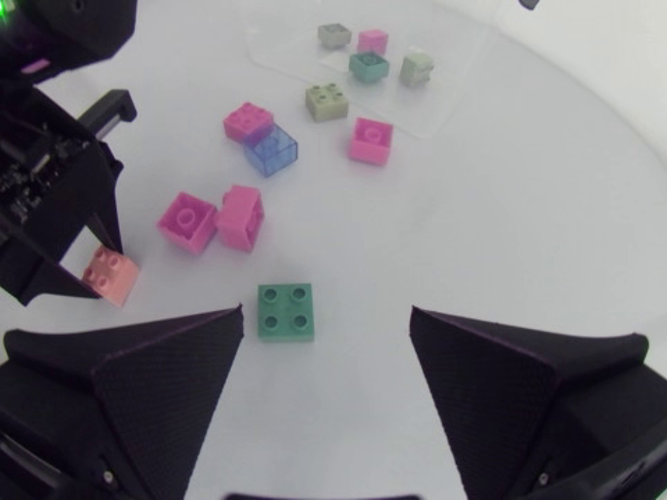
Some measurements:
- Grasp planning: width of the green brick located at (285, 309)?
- 0.031 m
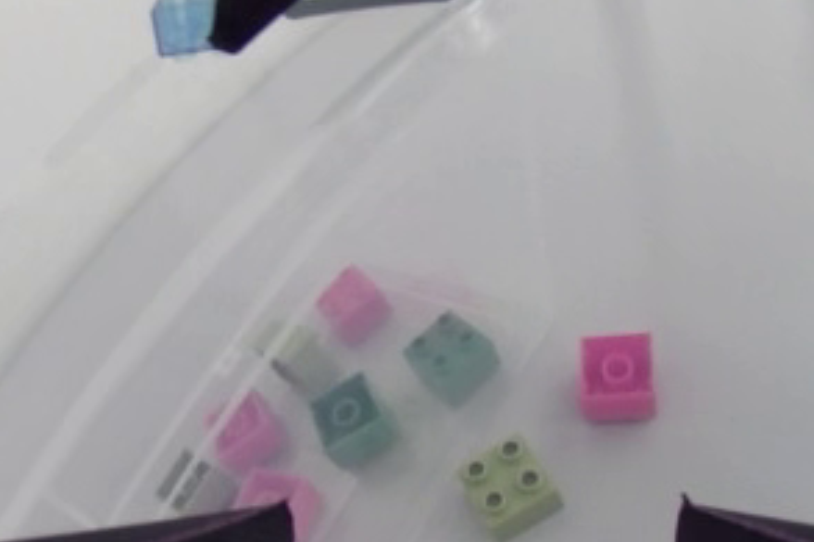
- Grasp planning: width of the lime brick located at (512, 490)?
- 0.030 m
